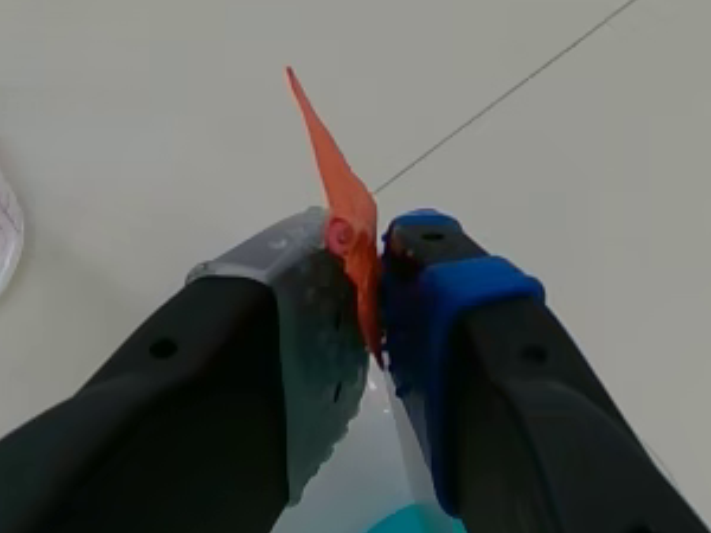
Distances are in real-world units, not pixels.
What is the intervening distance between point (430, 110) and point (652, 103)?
0.081 m

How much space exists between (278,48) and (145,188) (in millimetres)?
77

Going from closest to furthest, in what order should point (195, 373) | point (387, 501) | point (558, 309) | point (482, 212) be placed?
1. point (195, 373)
2. point (387, 501)
3. point (558, 309)
4. point (482, 212)

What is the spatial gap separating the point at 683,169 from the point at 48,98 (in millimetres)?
238

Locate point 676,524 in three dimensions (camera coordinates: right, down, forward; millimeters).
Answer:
(23, 19, 66)

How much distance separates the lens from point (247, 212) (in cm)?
32.5

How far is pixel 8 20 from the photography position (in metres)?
0.393

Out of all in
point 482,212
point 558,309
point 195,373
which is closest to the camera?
point 195,373

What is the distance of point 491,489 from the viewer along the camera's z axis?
3.52 inches

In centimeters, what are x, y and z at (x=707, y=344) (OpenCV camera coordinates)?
(10.7, 2.4, 27.4)

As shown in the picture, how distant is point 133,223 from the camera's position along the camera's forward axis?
1.082ft

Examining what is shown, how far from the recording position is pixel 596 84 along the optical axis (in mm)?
331

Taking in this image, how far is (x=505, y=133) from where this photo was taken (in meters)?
0.325

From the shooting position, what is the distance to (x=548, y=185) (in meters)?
0.312

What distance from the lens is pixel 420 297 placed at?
108 mm

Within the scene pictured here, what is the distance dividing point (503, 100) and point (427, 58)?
1.42 inches

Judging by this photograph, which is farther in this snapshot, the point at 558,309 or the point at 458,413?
the point at 558,309

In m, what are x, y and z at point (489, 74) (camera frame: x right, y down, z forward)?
(0.050, -0.072, 0.340)

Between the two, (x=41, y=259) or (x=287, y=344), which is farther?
(x=41, y=259)

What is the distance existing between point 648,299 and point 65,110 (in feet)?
0.743

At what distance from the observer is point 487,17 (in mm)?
356

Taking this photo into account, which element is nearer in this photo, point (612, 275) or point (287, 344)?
point (287, 344)

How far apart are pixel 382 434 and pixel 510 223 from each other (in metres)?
0.082
